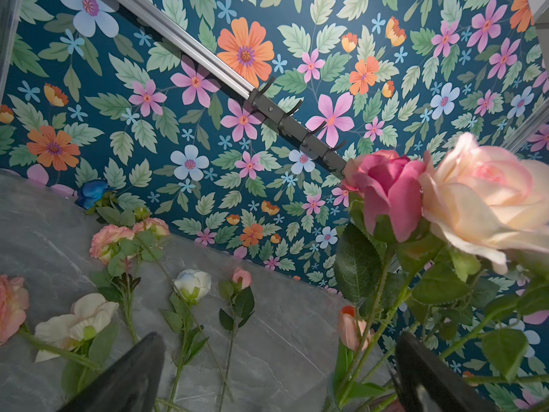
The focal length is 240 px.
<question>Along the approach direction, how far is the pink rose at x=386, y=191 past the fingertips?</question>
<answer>81 millimeters from the fingertips.</answer>
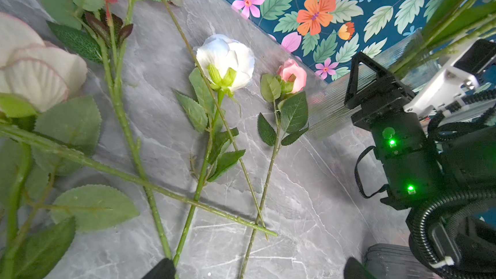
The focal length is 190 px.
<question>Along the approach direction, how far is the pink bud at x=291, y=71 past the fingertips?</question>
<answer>299 millimeters from the fingertips.</answer>
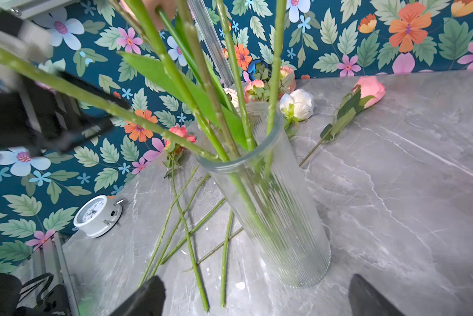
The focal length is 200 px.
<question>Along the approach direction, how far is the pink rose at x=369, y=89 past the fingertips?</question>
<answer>338 millimeters from the fingertips.</answer>
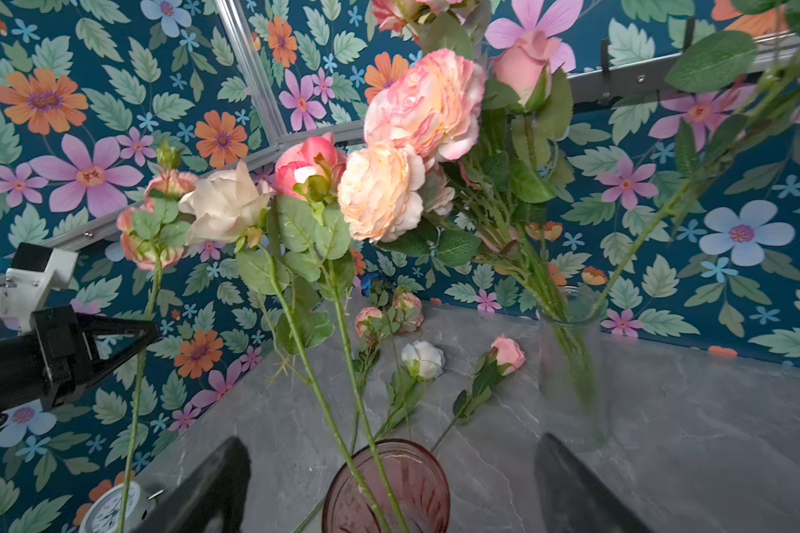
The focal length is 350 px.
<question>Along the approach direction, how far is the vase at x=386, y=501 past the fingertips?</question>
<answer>110 millimeters from the fingertips.</answer>
